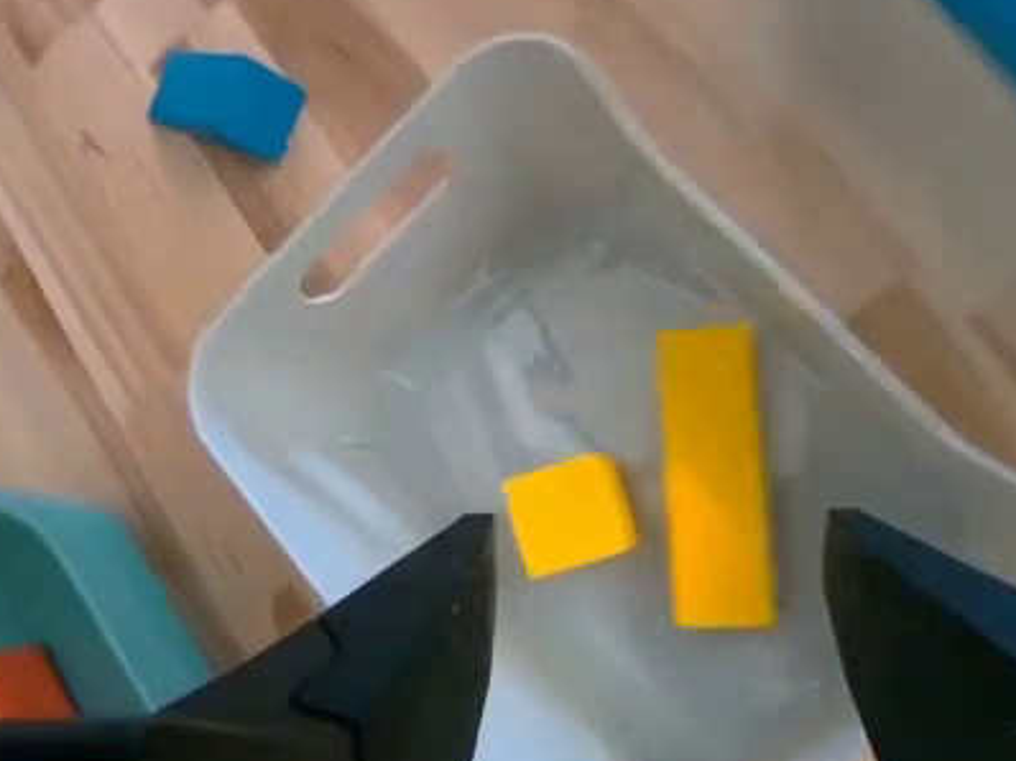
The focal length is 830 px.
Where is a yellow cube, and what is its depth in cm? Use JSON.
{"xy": [573, 514], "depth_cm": 25.2}
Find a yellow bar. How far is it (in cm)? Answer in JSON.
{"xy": [710, 476], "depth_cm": 24.9}
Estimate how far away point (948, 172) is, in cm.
26.1
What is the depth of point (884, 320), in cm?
26.0
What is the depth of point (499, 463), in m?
0.281
